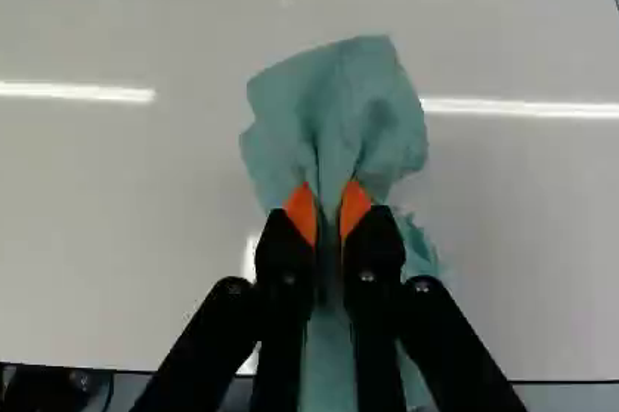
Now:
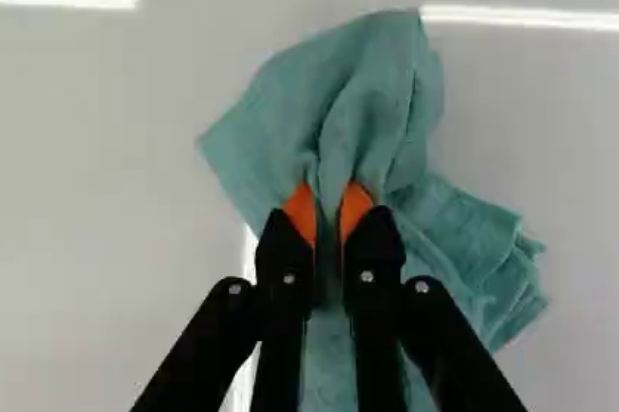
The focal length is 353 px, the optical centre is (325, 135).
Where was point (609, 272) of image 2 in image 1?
[528, 205]
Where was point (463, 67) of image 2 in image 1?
[412, 71]
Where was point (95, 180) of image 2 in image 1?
[162, 139]
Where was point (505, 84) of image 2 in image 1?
[441, 82]
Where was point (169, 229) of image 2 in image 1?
[210, 173]
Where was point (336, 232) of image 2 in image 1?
moved
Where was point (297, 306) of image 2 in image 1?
on the gripper
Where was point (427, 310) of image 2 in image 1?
on the gripper
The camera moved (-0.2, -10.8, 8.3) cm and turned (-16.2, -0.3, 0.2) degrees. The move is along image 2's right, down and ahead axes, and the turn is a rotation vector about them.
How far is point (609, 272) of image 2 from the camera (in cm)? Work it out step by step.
Same point in image 1: (528, 205)
Lens distortion: small
Without the rotation = (528, 205) rotated by (16.2, 0.3, -0.2) degrees = (527, 104)
Disparity in y = 104 - 272 = -168 px
Pixels from centre = 104 - 135 = -31 px
Depth = (focal length * move down - pixels from centre * move ahead) / disparity = (353 * (-10.8) - (-31) * 8.3) / (-168) = (-3812.4 - (-257.3)) / (-168) = -3555.1 / (-168) = 21.2 cm
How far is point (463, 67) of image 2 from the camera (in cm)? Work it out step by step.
Same point in image 1: (412, 71)
Lens distortion: small
Without the rotation = (412, 71) rotated by (16.2, 0.3, -0.2) degrees = (422, -41)
Disparity in y = -41 - 67 = -108 px
Pixels from centre = -41 - 135 = -176 px
Depth = (focal length * move down - pixels from centre * move ahead) / disparity = (353 * (-10.8) - (-176) * 8.3) / (-108) = (-3812.4 - (-1460.8)) / (-108) = -2351.6 / (-108) = 21.8 cm
